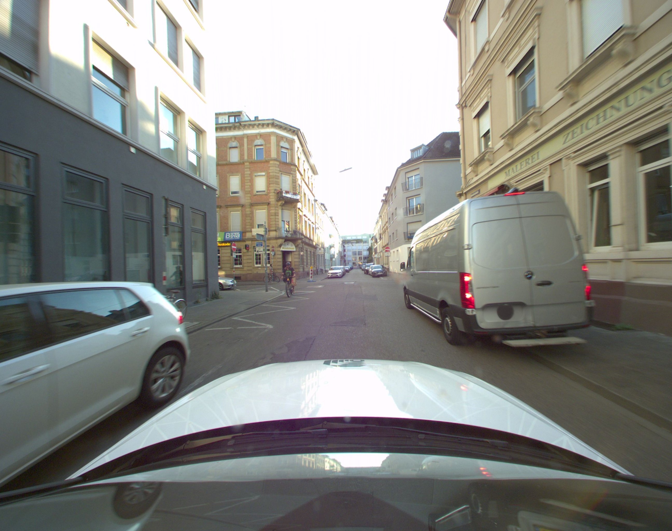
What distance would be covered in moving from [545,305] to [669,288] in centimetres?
246

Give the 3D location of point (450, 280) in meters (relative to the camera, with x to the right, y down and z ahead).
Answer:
(1.98, 0.29, 4.53)

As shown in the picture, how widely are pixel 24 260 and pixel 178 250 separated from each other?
4.55 m

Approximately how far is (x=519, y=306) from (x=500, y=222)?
134cm

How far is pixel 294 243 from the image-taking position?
27.9 m

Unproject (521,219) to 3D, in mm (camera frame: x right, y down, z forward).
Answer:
(2869, -693, 3997)

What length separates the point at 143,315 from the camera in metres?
2.74

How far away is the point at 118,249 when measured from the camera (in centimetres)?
692

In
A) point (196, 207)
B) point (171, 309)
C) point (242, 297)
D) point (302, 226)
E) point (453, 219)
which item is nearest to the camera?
point (171, 309)

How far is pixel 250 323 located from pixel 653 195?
30.6 feet

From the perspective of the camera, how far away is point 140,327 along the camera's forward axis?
8.67 feet

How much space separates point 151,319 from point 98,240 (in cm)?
616

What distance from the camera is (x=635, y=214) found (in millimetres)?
5056

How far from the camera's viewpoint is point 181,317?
3.33 meters

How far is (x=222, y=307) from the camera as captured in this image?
9.25m

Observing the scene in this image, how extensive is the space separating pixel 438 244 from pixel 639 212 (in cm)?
402

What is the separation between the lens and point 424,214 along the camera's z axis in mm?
25415

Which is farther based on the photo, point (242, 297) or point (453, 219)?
point (242, 297)

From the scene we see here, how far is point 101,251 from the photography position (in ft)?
22.4

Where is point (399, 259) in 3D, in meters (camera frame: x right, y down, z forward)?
(7.18, -0.56, 30.75)

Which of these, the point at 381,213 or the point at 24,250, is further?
the point at 381,213

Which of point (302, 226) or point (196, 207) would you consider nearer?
point (196, 207)

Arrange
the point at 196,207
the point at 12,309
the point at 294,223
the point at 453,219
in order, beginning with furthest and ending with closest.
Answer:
1. the point at 294,223
2. the point at 196,207
3. the point at 453,219
4. the point at 12,309
